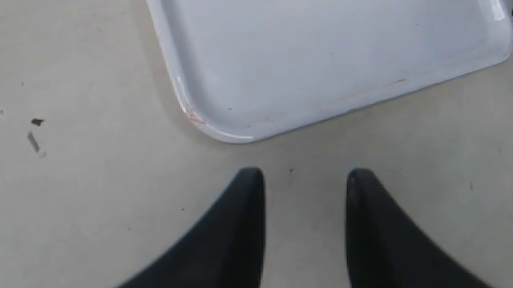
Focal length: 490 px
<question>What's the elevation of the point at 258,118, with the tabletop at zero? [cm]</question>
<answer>0.0 centimetres</answer>
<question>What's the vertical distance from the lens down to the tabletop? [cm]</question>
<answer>22.5 centimetres</answer>
